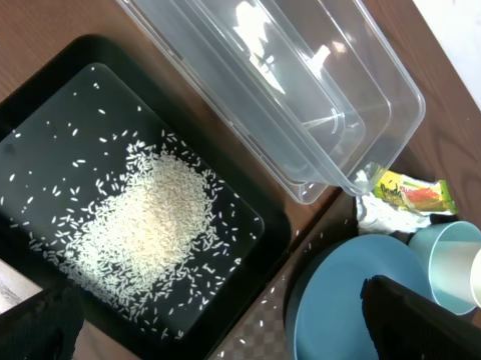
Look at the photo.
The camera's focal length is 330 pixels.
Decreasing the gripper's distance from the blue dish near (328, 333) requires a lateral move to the right.
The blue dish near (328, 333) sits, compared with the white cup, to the left in the photo.
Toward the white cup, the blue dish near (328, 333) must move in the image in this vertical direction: up.
